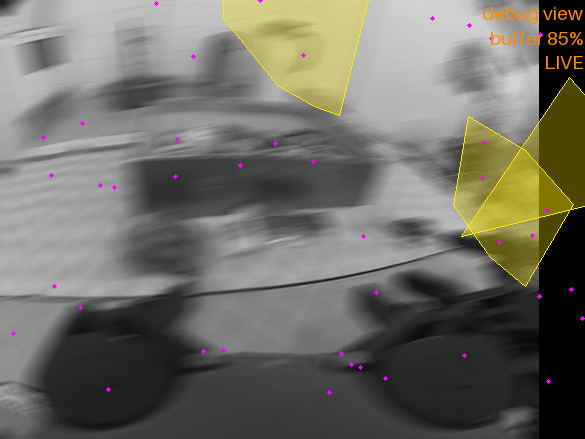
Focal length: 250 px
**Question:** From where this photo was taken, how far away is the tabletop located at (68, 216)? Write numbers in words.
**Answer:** Twenty centimetres.

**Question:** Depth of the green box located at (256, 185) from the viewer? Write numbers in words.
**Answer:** Twenty-four centimetres.

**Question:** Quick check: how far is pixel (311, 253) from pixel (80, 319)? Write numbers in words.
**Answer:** Twenty centimetres.

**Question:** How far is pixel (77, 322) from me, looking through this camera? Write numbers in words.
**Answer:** Seven centimetres.

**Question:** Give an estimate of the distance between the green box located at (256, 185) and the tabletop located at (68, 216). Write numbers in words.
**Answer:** Twenty-one centimetres.

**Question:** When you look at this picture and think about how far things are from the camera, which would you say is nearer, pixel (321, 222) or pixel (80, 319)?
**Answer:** Pixel (80, 319).

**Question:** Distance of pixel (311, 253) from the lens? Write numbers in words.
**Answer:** Twenty-four centimetres.

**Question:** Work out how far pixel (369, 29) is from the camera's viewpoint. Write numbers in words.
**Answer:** Sixty-three centimetres.

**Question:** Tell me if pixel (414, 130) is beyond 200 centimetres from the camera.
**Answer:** No.

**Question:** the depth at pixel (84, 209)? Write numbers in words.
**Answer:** Twenty-two centimetres.

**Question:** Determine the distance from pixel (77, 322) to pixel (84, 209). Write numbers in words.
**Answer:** Twenty-one centimetres.

